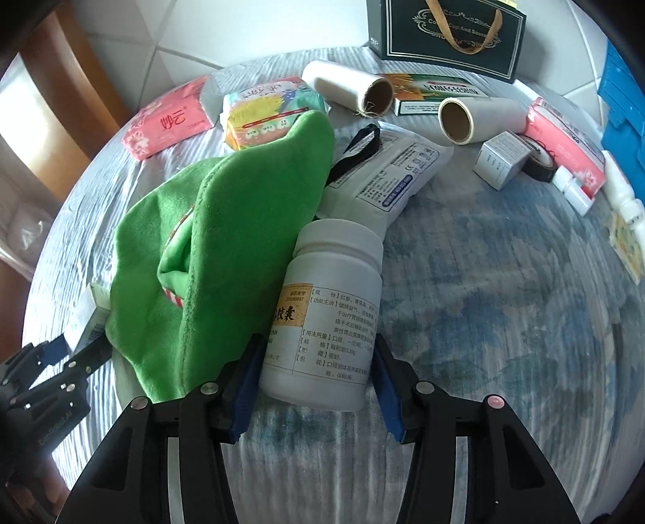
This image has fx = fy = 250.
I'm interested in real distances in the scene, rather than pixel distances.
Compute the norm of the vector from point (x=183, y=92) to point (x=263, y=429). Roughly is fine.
Straight line: 330 millimeters.

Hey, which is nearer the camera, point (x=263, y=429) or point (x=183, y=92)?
Point (x=263, y=429) is closest.

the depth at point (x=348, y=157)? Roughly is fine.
That's 152 millimeters.

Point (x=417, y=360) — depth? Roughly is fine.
Roughly 116 millimeters.

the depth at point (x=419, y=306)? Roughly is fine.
Roughly 127 millimeters.

